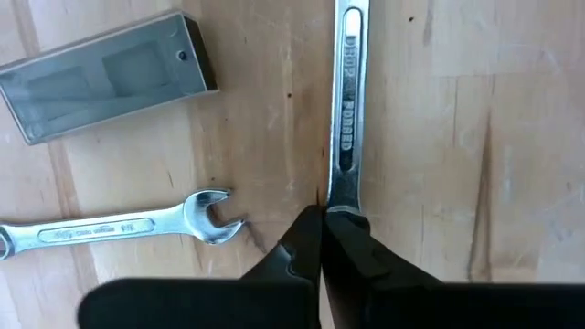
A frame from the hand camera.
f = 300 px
[INFO] the surface at x=584, y=194 depth from viewpoint (centimeters): 9.6
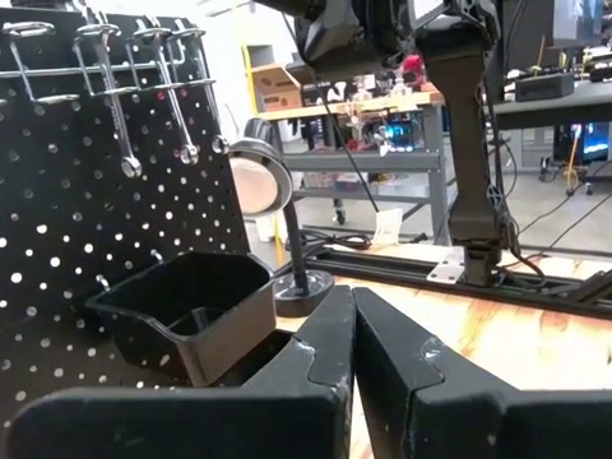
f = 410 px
[INFO] the surface at x=356, y=111 depth from viewpoint (centimeters): 238.3
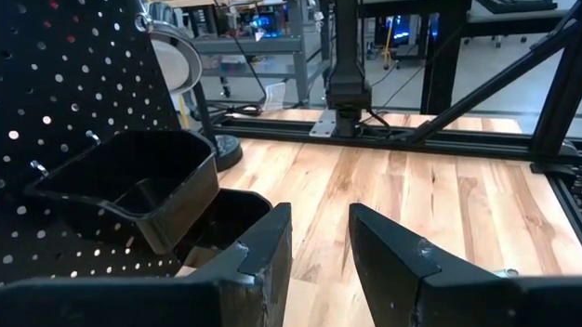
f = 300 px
[INFO] the surface at x=341, y=87 depth from viewpoint (centimeters): 59.9
